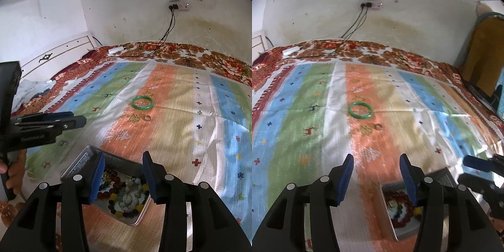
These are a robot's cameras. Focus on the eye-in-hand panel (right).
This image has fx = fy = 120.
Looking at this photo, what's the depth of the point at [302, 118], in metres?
0.275 metres
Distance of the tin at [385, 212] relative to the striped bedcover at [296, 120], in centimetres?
29.4 centimetres
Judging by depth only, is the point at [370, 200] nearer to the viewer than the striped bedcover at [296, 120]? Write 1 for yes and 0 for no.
1
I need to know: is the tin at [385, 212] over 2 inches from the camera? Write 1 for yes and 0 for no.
1
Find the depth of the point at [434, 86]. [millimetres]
700 millimetres
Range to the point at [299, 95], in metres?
0.333 metres
